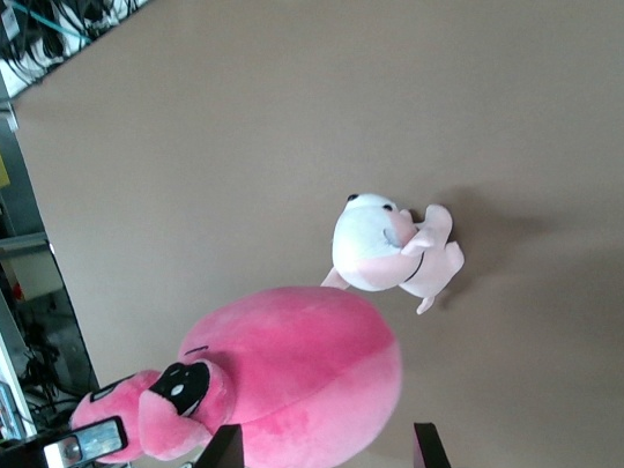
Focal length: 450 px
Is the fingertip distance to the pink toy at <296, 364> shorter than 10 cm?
yes
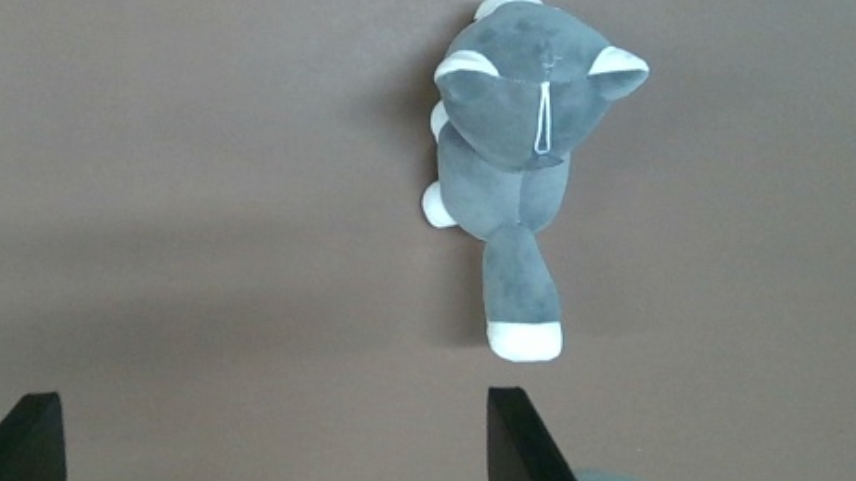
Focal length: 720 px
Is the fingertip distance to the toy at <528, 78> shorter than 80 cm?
yes
